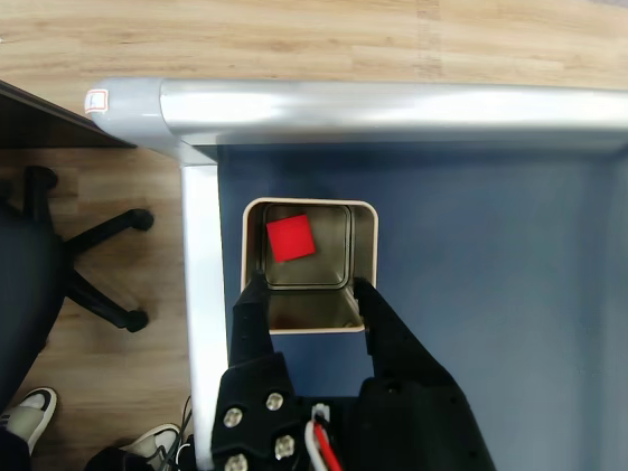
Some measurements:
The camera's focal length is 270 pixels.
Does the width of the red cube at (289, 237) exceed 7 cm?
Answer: nope
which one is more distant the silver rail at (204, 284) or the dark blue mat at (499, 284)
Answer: the dark blue mat
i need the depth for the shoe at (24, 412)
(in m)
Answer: 0.710 m
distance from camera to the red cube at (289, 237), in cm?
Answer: 21.9 cm
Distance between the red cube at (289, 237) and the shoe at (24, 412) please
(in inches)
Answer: 41.8 in
